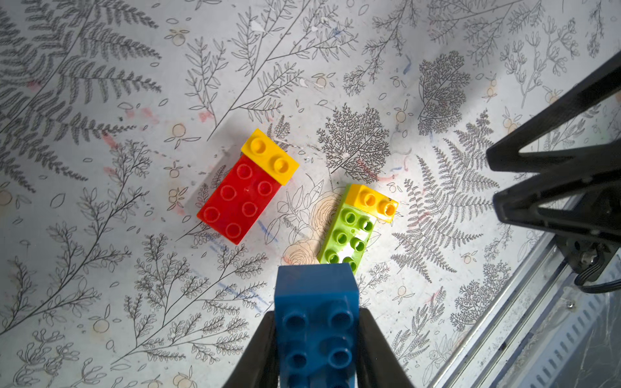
<question>The spot at pixel <256, 132> to the spot at pixel <139, 206>, how far? [m]</question>
<answer>~0.097 m</answer>
<question>Give me the range from the camera to the spot at pixel <313, 56>. [m]</question>
<answer>It's about 0.166 m away.</answer>
<question>Which has more distance from the camera: the spot at pixel <559, 191> or the spot at pixel <568, 318>?</question>
<answer>The spot at pixel <568, 318> lies farther out.</answer>
